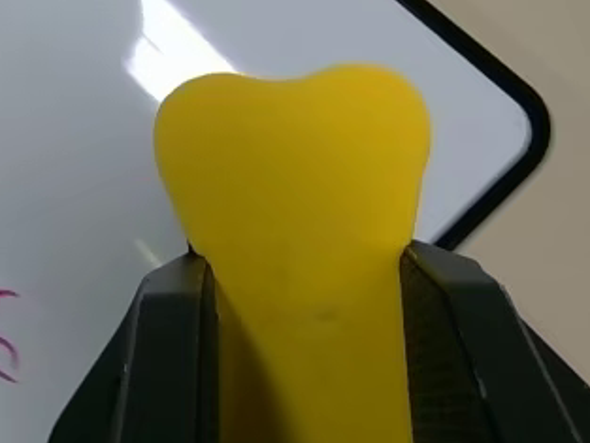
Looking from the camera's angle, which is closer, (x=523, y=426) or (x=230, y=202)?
(x=523, y=426)

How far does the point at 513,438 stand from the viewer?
0.217ft

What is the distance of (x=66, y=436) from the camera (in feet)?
0.217

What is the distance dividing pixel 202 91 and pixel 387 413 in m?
0.048

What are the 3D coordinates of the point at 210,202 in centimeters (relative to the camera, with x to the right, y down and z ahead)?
(-1.1, -0.2, 9.7)

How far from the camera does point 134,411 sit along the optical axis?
0.066 metres

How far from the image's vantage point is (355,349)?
96 mm

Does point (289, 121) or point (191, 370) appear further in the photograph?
point (289, 121)

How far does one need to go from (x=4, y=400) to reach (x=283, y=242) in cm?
11.8

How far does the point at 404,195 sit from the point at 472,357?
1.25 inches

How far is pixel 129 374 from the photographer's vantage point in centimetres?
6.9

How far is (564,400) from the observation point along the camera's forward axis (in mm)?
71

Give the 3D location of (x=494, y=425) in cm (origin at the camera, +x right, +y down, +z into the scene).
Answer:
(1.7, 1.8, 6.7)

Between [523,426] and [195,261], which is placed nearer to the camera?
[523,426]

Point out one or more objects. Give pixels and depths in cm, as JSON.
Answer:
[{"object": "eraser", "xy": [302, 319], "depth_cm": 9.6}]

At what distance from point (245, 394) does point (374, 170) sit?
33 millimetres

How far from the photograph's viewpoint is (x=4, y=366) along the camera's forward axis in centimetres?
18.2

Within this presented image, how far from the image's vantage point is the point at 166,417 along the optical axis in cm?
6.6
